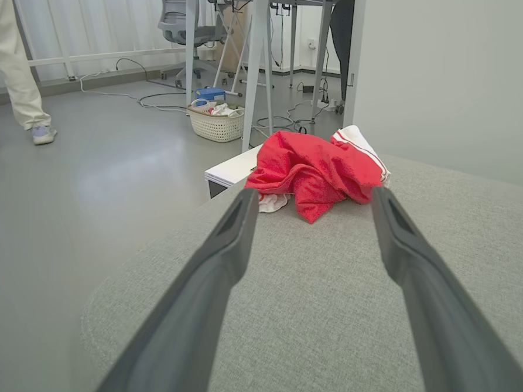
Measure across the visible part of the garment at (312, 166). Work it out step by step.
True size ≈ 11.5 cm
Endpoints: (300, 133), (329, 209)
Size in the image = √((329 - 300)² + (209 - 133)²) = 81 px
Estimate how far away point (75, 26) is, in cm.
218.4
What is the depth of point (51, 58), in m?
2.111
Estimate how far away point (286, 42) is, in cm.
278.4
